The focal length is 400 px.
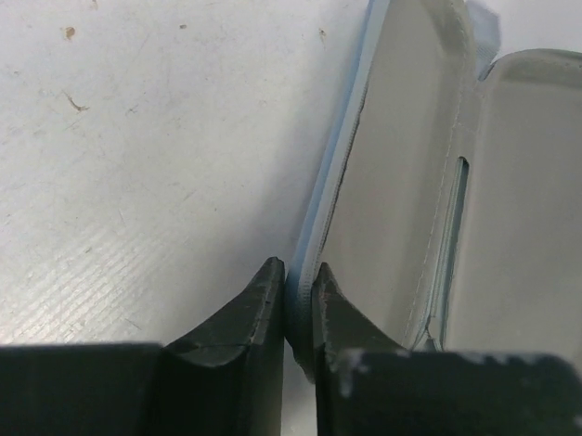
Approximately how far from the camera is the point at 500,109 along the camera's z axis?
8.17 inches

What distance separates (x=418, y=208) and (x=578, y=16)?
184mm

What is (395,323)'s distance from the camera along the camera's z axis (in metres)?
0.173

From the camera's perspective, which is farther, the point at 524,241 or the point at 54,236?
the point at 524,241

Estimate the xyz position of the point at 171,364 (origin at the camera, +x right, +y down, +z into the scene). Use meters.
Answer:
(-0.012, 0.014, 0.040)

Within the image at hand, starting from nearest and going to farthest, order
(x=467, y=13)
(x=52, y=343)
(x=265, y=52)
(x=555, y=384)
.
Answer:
(x=555, y=384)
(x=52, y=343)
(x=265, y=52)
(x=467, y=13)

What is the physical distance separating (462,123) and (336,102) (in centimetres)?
6.9

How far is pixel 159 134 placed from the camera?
158 millimetres

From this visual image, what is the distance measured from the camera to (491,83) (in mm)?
209

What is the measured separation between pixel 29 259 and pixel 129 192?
3.9 centimetres

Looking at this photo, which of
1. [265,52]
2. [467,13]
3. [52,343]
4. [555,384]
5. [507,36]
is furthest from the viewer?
[507,36]

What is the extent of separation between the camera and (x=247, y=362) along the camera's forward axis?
63mm

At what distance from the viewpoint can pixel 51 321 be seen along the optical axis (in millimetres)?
139

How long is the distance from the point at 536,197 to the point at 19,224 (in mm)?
225

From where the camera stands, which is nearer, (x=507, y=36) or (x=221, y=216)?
(x=221, y=216)

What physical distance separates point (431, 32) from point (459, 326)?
143 mm

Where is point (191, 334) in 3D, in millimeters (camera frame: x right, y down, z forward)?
(-20, 24, 84)

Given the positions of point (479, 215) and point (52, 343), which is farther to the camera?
point (479, 215)

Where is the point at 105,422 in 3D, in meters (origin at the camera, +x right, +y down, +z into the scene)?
(-0.014, 0.015, 0.031)

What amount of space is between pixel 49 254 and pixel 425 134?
0.543 ft

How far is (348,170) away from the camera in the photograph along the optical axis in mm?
168

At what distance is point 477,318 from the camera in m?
0.183

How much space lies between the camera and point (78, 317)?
0.463ft
